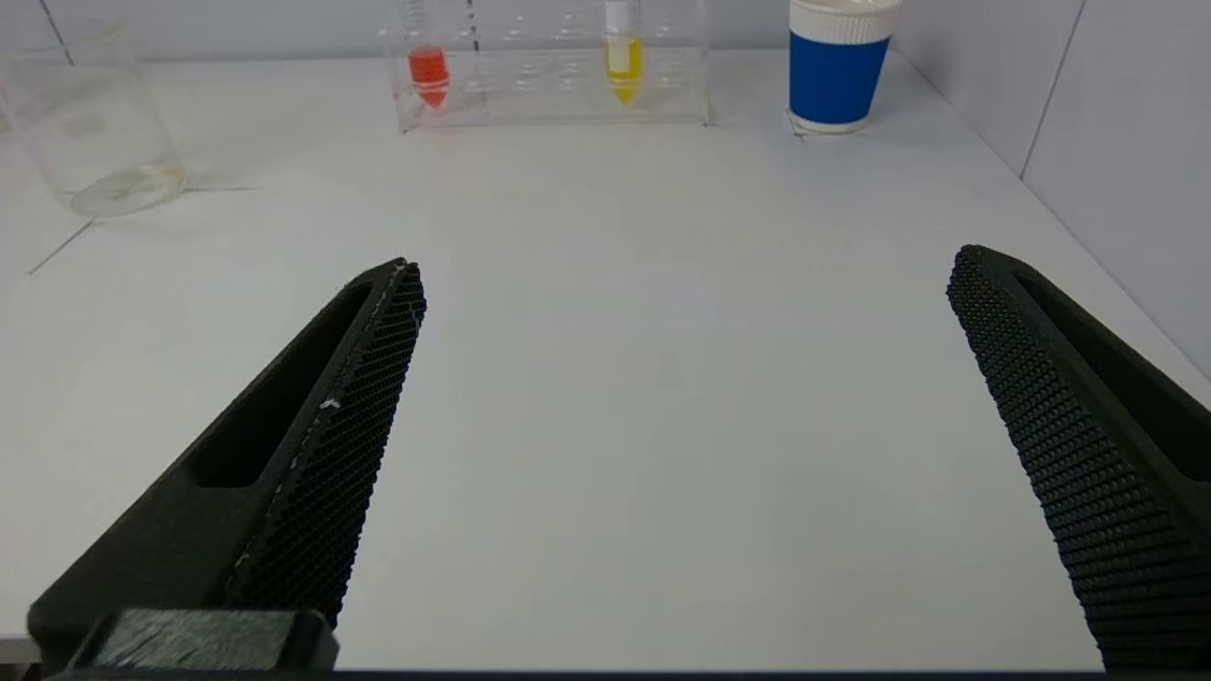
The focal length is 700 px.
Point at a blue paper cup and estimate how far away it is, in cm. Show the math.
Position in the image: (845, 11)
Edge pixels: (790, 56), (883, 56)
Span in the image = 883 - 790 = 93 px
Actual span ≈ 6.3 cm
Distance = focal length × actual span / span in the image = 700 × 6.3 / 93 = 47.4 cm
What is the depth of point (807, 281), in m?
0.372
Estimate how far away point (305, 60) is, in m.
0.686
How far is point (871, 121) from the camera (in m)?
0.533
